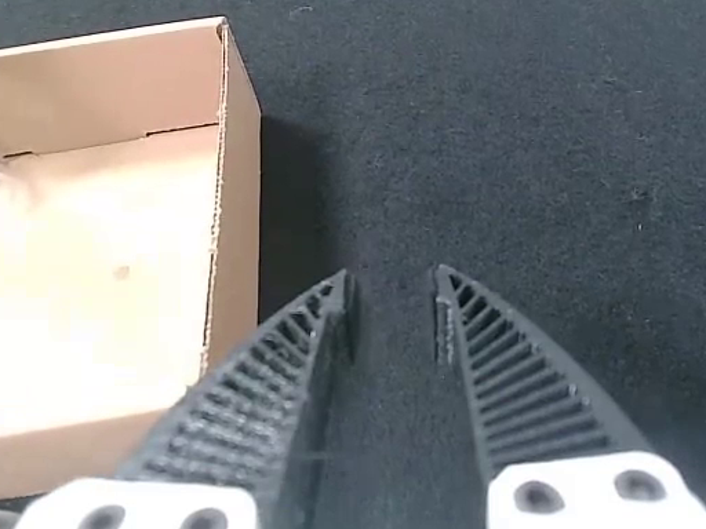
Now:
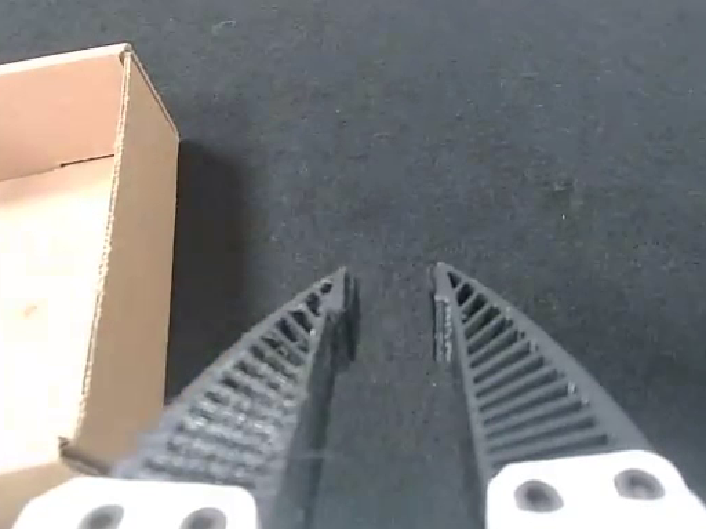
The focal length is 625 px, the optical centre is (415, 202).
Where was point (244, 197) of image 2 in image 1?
[317, 184]
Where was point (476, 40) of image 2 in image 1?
[554, 40]
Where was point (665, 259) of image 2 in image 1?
out of view
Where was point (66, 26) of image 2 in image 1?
[147, 3]
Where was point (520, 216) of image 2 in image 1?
[595, 223]
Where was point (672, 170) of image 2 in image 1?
out of view
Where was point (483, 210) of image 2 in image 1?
[557, 213]
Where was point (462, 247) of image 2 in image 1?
[535, 249]
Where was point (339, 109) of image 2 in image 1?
[414, 102]
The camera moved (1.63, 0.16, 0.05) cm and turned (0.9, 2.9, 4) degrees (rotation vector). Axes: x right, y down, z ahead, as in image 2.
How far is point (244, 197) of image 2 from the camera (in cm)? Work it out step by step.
Match in image 1: (317, 184)
Lens distortion: small
Corrected for the turn = (317, 184) rotated by (-0.9, -2.9, -4) degrees = (284, 202)
Shift in x = 284 - 244 = 40 px
Pixels from centre = 284 - 415 = -131 px
Depth = (focal length * move right - pixels from centre * move ahead) / shift = (625 * 1.63 - (-131) * 0.05) / 40 = (1018.75 - (-6.55)) / 40 = 1025.3 / 40 = 25.6 cm
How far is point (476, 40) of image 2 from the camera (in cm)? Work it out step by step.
Match in image 1: (554, 40)
Lens distortion: small
Corrected for the turn = (554, 40) rotated by (-0.9, -2.9, -4) degrees = (510, 44)
Shift in x = 510 - 476 = 34 px
Pixels from centre = 510 - 415 = 95 px
Depth = (focal length * move right - pixels from centre * move ahead) / shift = (625 * 1.63 - 95 * 0.05) / 34 = (1018.75 - 4.75) / 34 = 1014 / 34 = 29.8 cm
